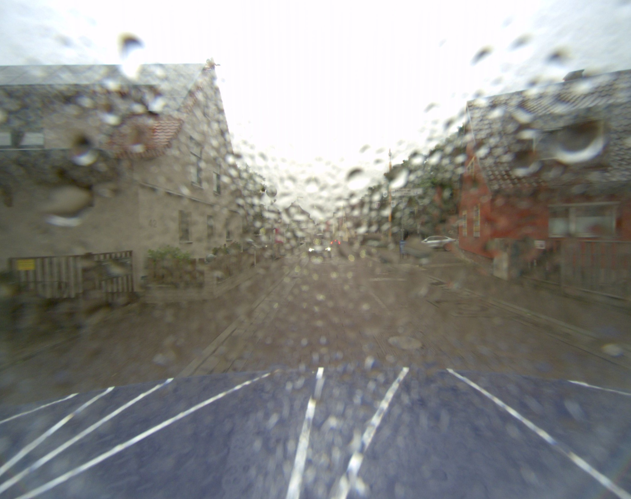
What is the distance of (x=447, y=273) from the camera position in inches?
441

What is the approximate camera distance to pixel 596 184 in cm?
710

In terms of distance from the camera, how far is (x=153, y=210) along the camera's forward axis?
6541mm

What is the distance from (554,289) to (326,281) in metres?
6.58

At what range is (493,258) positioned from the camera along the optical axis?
339 inches

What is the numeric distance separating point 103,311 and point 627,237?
45.3 feet

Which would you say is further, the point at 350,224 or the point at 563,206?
the point at 350,224

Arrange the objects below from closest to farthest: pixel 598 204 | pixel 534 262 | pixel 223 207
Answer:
pixel 534 262
pixel 598 204
pixel 223 207

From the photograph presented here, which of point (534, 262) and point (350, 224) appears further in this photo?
point (350, 224)

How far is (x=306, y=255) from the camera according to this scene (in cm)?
2286

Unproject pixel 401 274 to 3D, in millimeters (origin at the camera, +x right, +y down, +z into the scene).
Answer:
(4070, 1165, 11782)

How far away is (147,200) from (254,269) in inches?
175

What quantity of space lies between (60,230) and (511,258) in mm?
11787

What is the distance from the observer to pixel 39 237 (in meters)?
5.91

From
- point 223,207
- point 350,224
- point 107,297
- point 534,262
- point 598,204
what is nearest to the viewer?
point 107,297

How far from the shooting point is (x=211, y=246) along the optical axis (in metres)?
10.0

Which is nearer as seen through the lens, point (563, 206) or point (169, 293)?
point (169, 293)

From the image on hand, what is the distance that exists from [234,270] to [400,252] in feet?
74.7

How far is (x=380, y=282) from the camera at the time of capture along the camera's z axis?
31.6 feet

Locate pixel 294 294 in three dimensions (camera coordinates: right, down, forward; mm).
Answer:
(-628, 1348, 7600)

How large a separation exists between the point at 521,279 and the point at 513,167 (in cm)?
439

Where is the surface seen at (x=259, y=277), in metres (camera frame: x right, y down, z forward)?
(-2.24, 1.13, 10.26)

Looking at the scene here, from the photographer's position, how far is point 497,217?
28.0ft
